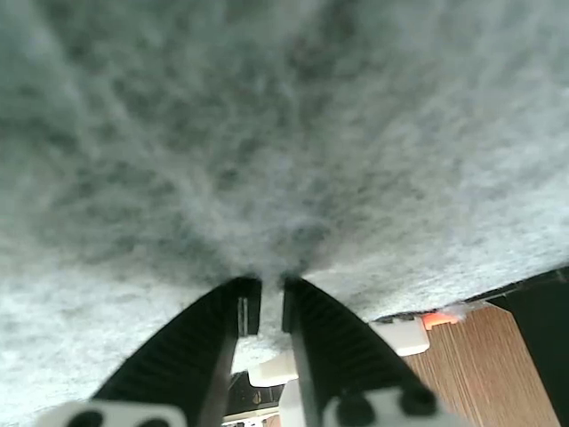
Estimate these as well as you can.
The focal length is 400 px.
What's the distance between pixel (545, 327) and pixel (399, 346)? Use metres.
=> 0.074 m
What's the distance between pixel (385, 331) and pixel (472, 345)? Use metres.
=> 0.239 m
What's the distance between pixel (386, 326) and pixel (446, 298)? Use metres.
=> 0.036 m
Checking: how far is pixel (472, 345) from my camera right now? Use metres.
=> 0.400 m
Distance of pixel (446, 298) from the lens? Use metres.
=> 0.198 m
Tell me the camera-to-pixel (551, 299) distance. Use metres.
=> 0.199 m
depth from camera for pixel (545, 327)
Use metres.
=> 0.206 m
